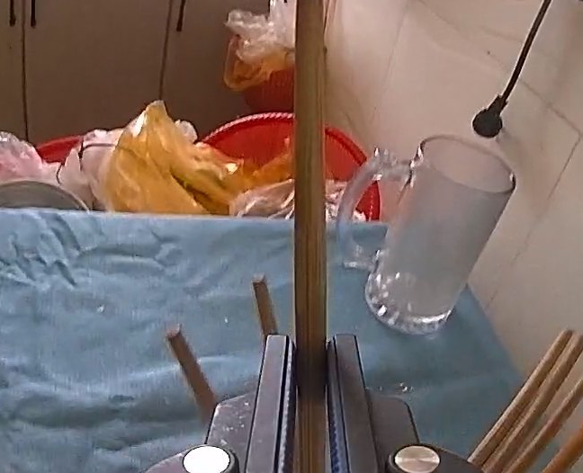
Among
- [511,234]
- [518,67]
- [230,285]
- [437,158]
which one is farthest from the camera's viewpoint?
[511,234]

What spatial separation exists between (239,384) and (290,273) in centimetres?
13.0

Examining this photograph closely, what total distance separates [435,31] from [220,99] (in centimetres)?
76.7

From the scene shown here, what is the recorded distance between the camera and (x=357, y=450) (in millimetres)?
83

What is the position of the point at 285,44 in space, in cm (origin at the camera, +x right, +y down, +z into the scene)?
(-1.4, -39.7, 110.0)

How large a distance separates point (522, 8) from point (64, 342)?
590 mm

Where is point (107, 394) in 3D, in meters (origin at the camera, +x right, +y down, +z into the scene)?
(-0.124, 0.107, 0.347)

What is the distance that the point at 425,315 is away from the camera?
45.6 centimetres

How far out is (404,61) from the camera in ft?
2.799

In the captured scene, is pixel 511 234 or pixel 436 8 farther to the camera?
pixel 436 8

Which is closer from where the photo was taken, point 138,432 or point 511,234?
point 138,432

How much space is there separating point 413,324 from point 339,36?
80.8 centimetres

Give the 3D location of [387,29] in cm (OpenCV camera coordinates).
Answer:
(16.5, -35.9, 90.3)

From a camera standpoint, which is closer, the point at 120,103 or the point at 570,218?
the point at 570,218

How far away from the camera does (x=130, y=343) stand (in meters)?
0.387

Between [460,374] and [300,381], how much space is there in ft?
1.143

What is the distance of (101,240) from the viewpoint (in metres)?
0.459

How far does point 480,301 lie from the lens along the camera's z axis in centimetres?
67.0

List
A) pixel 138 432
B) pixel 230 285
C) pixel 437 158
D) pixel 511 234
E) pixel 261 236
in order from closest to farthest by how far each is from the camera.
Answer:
pixel 138 432, pixel 437 158, pixel 230 285, pixel 261 236, pixel 511 234

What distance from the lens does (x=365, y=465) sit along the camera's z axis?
0.080 meters

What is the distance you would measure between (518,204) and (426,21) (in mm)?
348

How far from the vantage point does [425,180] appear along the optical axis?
38.9cm

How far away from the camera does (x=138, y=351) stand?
38.4 cm
